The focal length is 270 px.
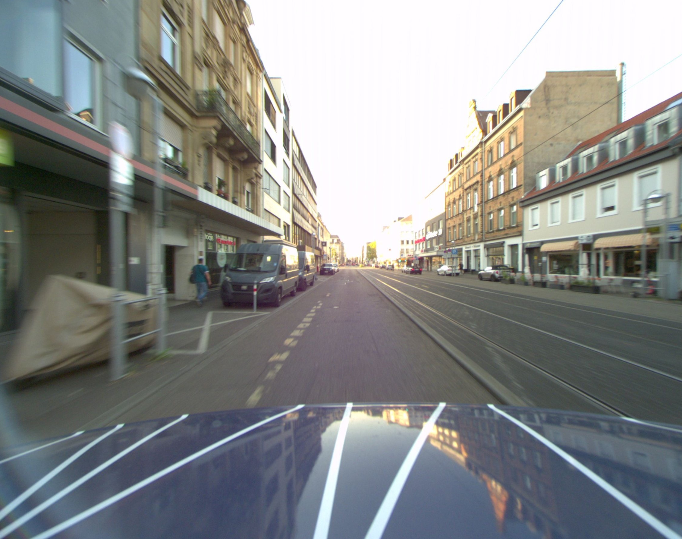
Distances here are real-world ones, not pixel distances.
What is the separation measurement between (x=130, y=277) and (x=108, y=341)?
556cm

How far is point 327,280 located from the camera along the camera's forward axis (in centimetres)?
2821

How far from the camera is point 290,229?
31.0 meters

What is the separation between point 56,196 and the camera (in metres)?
6.20

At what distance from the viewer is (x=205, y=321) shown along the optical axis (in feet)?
26.5

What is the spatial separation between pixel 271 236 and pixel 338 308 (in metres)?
11.3

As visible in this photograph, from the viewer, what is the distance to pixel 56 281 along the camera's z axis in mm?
8454

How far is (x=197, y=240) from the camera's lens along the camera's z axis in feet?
38.1

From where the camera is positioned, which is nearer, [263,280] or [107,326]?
[107,326]

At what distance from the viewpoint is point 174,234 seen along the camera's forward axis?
10767 mm

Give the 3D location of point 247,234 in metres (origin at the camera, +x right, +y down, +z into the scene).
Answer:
(-6.16, -2.23, 17.38)

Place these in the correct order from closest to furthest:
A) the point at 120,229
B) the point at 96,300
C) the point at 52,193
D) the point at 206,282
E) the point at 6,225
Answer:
the point at 96,300 < the point at 6,225 < the point at 52,193 < the point at 120,229 < the point at 206,282

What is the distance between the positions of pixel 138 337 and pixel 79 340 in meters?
0.80

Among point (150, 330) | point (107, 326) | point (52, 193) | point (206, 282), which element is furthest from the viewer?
point (206, 282)

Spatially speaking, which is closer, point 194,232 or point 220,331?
point 220,331

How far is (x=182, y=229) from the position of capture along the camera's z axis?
11268mm

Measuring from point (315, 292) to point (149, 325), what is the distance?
12.0m

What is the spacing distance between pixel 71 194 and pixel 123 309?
15.0 feet

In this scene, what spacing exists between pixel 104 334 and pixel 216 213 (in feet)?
25.8

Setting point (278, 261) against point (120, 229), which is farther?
point (278, 261)

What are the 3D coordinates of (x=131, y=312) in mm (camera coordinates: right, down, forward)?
(-3018, 602, 3933)

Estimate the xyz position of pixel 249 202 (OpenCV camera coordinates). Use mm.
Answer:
(-6607, -4630, 19034)

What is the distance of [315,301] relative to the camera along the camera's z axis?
40.8 feet
